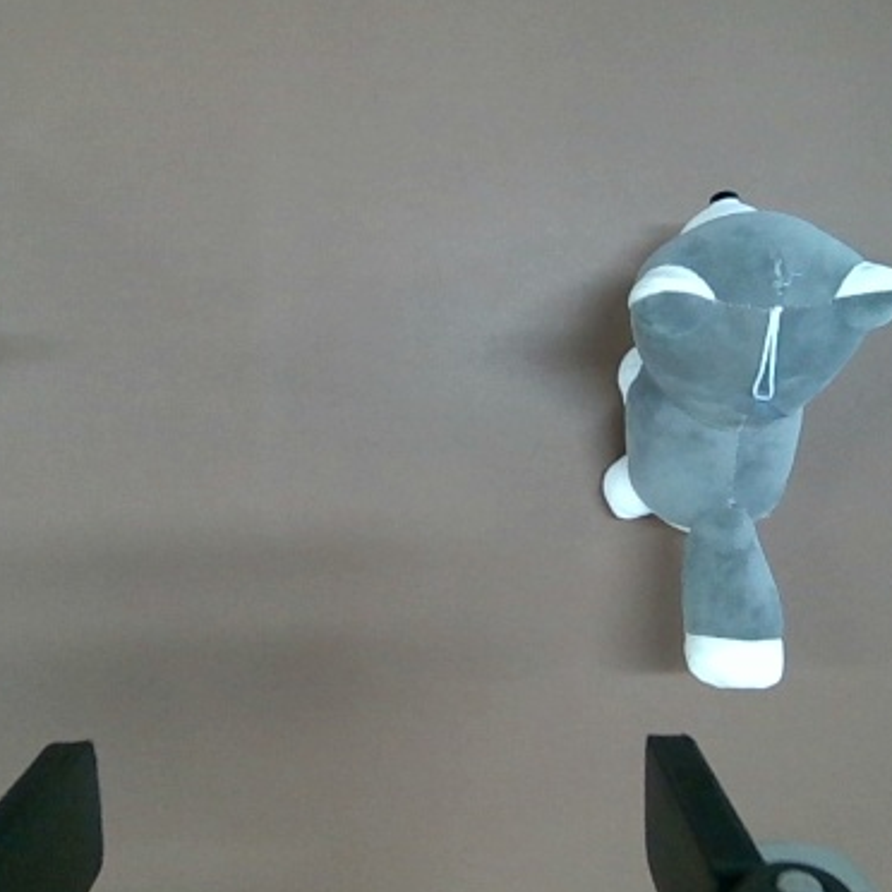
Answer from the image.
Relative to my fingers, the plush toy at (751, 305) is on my right.
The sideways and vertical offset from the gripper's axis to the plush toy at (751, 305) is 17 centimeters to the right and 8 centimeters up.
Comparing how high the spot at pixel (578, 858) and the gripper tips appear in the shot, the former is lower.
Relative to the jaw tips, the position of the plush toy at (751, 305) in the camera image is higher.
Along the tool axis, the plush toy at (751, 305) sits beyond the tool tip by 29 centimeters.
